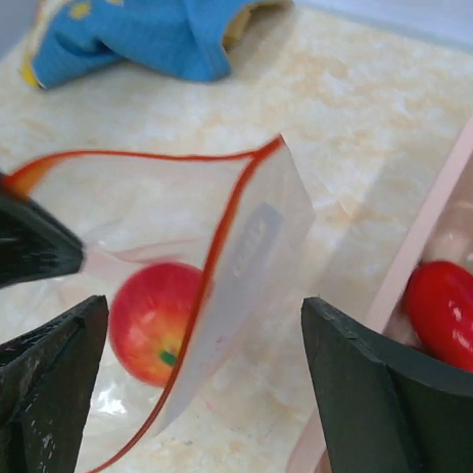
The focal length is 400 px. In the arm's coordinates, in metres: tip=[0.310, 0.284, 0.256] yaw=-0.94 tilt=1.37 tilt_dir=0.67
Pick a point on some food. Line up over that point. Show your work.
Food: pixel (152, 303)
Where the gripper would land: (255, 393)
Offset right in the image ≈ -0.058 m
Offset up in the image ≈ 0.044 m
Image right, in the arm's axes = (cos(yaw), sin(yaw)) = (cos(-0.94), sin(-0.94)) = (0.590, -0.808)
Image up, in the arm's axes = (-sin(yaw), cos(yaw)) = (0.808, 0.590)
Move = offset right · image right + offset up · image up = -0.058 · (0.590, -0.808) + 0.044 · (0.808, 0.590) = (0.001, 0.073) m
Goal = tip + move = (0.310, 0.284) + (0.001, 0.073) = (0.311, 0.357) m
Length of the move = √(0.001² + 0.073²) = 0.073 m
Lined up before moving (within 0.02 m)? 0.073 ≥ 0.02, so no
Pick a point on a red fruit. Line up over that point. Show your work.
Red fruit: pixel (457, 317)
Where the gripper would land: (255, 393)
Offset right in the image ≈ 0.156 m
Offset up in the image ≈ 0.040 m
Image right, in the arm's axes = (cos(yaw), sin(yaw)) = (cos(-0.94), sin(-0.94)) = (0.590, -0.808)
Image up, in the arm's axes = (-sin(yaw), cos(yaw)) = (0.808, 0.590)
Move = offset right · image right + offset up · image up = 0.156 · (0.590, -0.808) + 0.040 · (0.808, 0.590) = (0.124, -0.102) m
Goal = tip + move = (0.310, 0.284) + (0.124, -0.102) = (0.434, 0.182) m
Length of the move = √(0.124² + (-0.102)²) = 0.161 m
Lined up before moving (within 0.02 m)? 0.161 ≥ 0.02, so no
